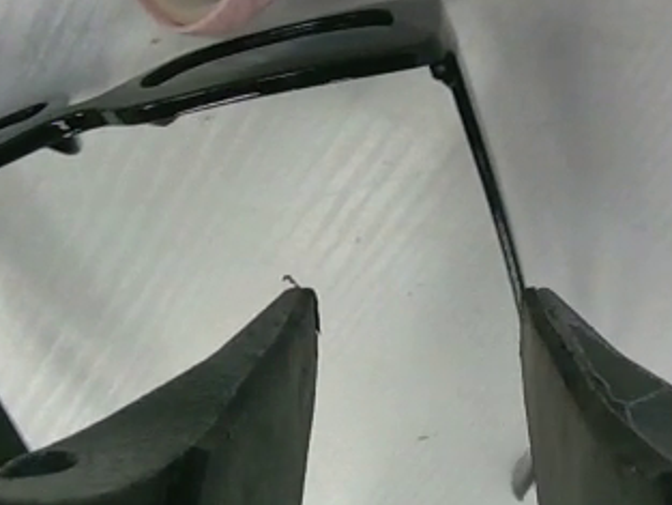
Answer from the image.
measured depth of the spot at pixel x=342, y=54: 0.145 m
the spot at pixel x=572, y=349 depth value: 0.108 m
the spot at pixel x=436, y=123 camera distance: 0.189 m
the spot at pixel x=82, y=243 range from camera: 0.218 m
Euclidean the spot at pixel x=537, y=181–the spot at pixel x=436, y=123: 0.028 m
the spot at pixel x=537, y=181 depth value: 0.193 m
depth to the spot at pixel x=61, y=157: 0.206 m
